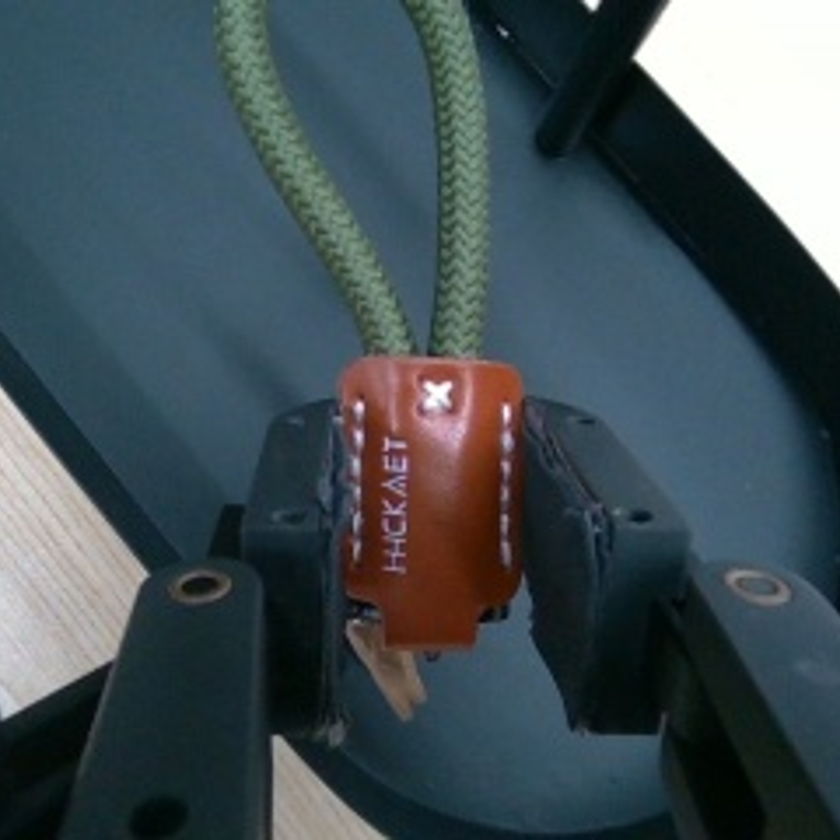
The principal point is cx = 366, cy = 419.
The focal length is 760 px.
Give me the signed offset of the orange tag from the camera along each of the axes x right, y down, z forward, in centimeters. (0.7, -0.1, 8.2)
